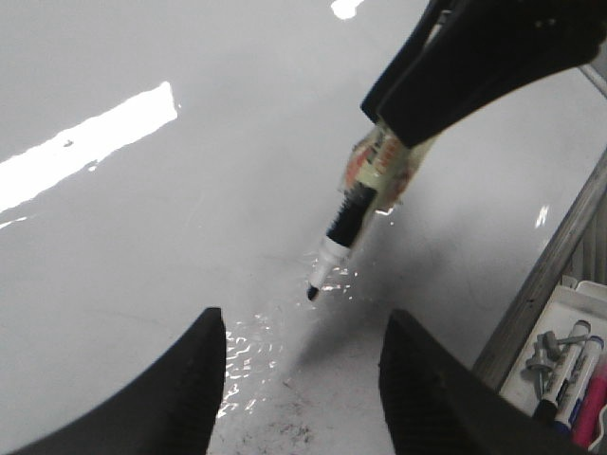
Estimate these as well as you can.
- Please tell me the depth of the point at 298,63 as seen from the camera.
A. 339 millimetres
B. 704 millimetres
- A
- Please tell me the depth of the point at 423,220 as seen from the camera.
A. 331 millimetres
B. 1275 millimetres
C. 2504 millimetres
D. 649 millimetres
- A
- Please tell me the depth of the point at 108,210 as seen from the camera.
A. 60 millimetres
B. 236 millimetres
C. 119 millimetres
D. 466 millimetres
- B
